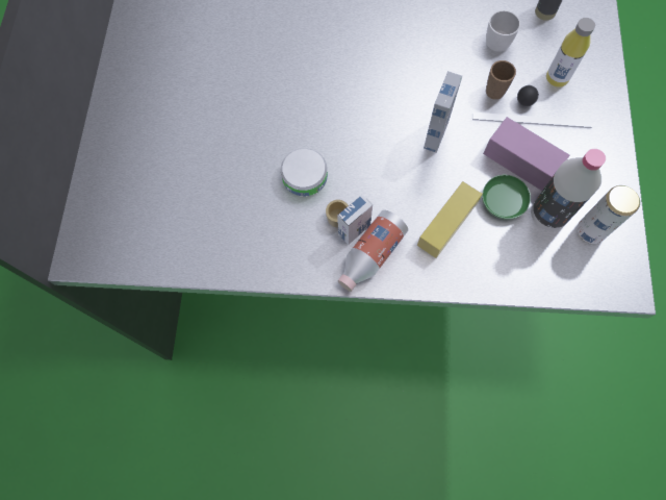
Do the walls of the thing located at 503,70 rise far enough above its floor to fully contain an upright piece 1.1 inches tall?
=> yes
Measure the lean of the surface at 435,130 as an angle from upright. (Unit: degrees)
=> 0
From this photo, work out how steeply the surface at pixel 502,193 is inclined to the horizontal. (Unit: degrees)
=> 0
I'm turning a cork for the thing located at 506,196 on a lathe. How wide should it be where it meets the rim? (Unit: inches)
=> 3.3
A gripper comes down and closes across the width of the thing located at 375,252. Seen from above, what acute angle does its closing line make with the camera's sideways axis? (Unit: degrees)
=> 40
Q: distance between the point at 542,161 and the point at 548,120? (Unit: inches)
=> 5.3
